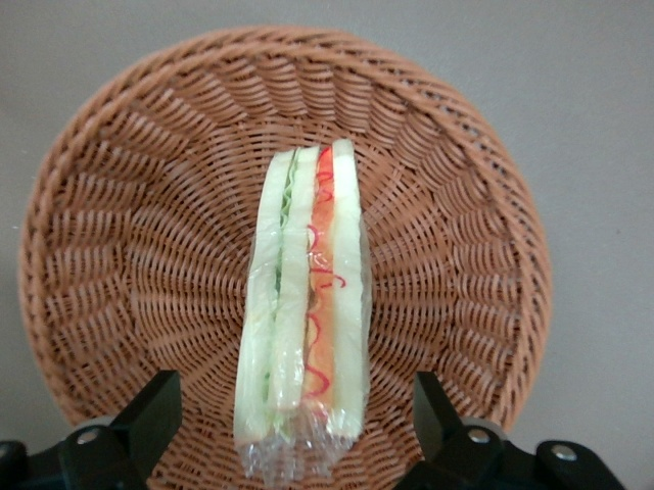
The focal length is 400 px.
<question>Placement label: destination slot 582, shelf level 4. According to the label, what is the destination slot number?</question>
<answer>582</answer>
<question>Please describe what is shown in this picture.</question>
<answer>A wrapped sandwich with white bread and a reddish-orange filling lies in a round, brown woven basket on a grey surface, with two black gripper fingers visible at the bottom.</answer>
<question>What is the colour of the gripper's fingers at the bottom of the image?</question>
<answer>Black</answer>
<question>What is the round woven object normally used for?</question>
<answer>Holding or carrying items</answer>
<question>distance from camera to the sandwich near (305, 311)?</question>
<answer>16.2 cm</answer>
